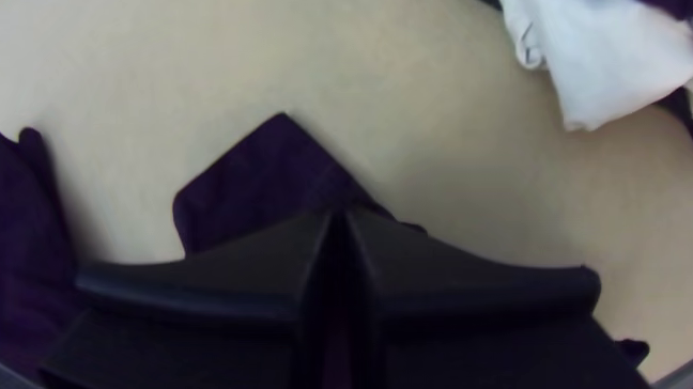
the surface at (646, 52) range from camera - 0.14 m
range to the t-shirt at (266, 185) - 0.19 m
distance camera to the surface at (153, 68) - 0.22 m
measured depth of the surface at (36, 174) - 0.20 m
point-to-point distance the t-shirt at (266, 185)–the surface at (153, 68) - 0.13 m
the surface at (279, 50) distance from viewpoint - 0.23 m
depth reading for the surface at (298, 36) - 0.23 m
